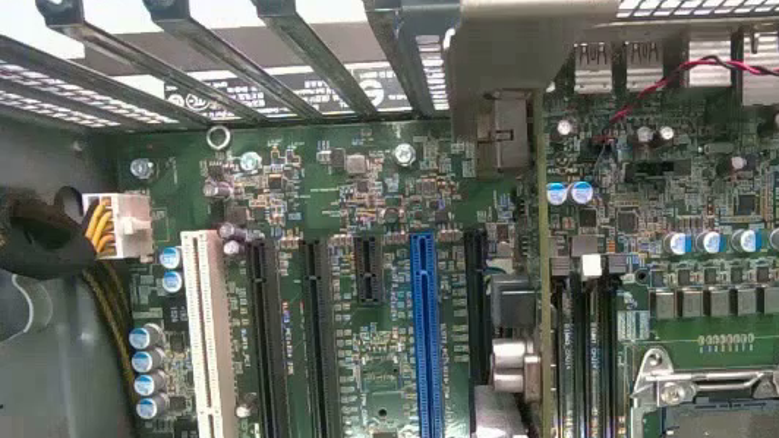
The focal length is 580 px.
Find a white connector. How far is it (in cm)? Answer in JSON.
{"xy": [202, 261], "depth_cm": 20.7}
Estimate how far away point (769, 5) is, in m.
0.17
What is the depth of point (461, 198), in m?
0.22
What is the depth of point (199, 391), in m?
0.21
